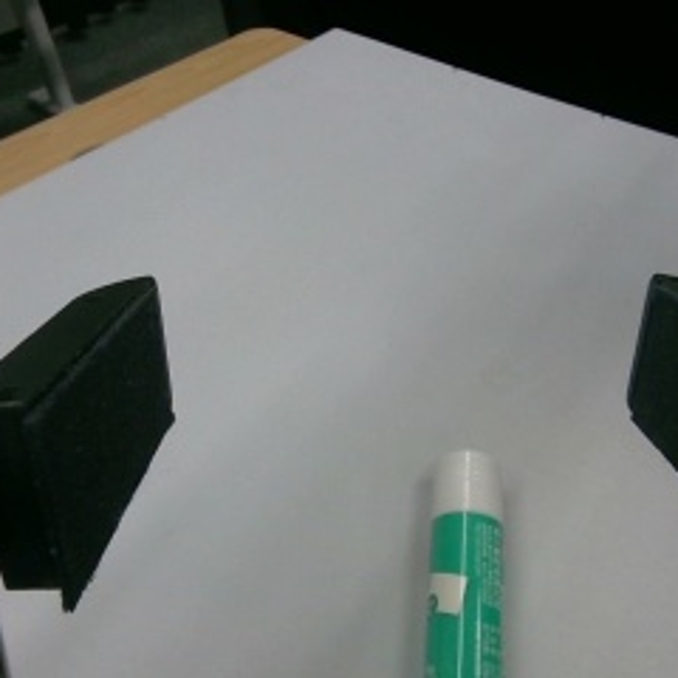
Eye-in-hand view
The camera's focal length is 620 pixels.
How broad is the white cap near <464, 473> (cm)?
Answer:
2.4 centimeters.
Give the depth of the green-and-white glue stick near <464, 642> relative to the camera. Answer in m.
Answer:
0.186 meters.
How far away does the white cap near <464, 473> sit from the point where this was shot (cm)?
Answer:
22.4 centimeters.
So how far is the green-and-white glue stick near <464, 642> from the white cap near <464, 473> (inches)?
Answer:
2.3 inches.
